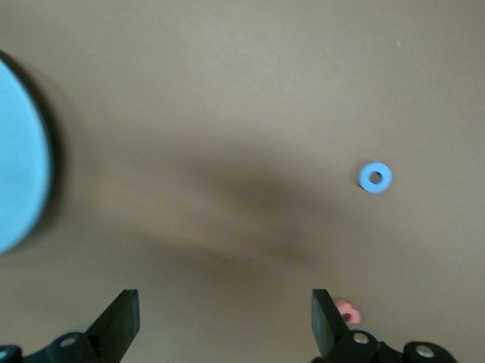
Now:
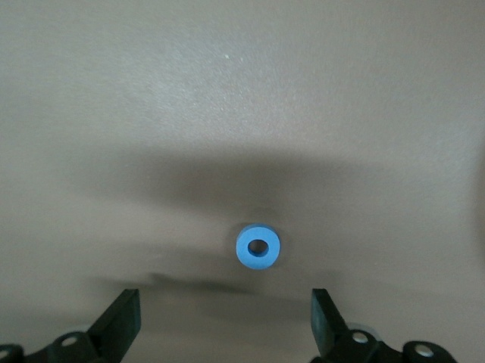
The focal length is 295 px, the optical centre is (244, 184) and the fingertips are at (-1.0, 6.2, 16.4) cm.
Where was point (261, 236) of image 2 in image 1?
[378, 169]
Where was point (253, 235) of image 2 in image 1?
[374, 168]
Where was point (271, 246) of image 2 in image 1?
[384, 176]
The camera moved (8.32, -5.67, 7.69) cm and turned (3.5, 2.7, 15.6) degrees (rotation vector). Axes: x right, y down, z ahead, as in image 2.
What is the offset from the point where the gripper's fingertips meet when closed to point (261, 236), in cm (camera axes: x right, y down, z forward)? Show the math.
In image 1: (378, 169)
Lens distortion: small
With the camera's turn undone = (378, 169) rotated by (-3.5, -2.7, -15.6) degrees = (355, 154)
Parallax in x = 355 − 261 = 94 px
Pixels from centre = 355 − 244 = 111 px
Depth = (focal length × move right − pixels from centre × move ahead) ÷ parallax = (295 × 8.32 − 111 × 7.69) ÷ 94 = (2454.4 − 853.59) ÷ 94 = 1600.81 ÷ 94 = 17.0 cm
Right of the camera = (x − centre x) × depth ÷ focal length = (261 − 244) × 17.0 ÷ 295 = 1.0 cm
Down from the camera = (y − centre y) × depth ÷ focal length = (236 − 184) × 17.0 ÷ 295 = 3.0 cm
Offset = (right, down, depth) − fingertips = (1.0, 3.0, 17.0) − (-1.0, 6.2, 16.4) = (2.0, -3.2, 0.6) cm
Is that point where the fingertips would close? no
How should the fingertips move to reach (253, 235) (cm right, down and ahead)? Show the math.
In image 1: (374, 168)
Lens distortion: small
With the camera's turn undone = (374, 168) rotated by (-3.5, -2.7, -15.6) degrees = (351, 154)
Parallax in x = 351 − 253 = 98 px
Pixels from centre = 351 − 244 = 107 px
Depth = (focal length × move right − pixels from centre × move ahead) ÷ parallax = (295 × 8.32 − 107 × 7.69) ÷ 98 = (2454.4 − 822.83) ÷ 98 = 1631.57 ÷ 98 = 16.6 cm
Right of the camera = (x − centre x) × depth ÷ focal length = (253 − 244) × 16.6 ÷ 295 = 0.5 cm
Down from the camera = (y − centre y) × depth ÷ focal length = (235 − 184) × 16.6 ÷ 295 = 2.9 cm
Offset = (right, down, depth) − fingertips = (0.5, 2.9, 16.6) − (-1.0, 6.2, 16.4) = (1.5, -3.3, 0.2) cm
Is that point where the fingertips would close? no
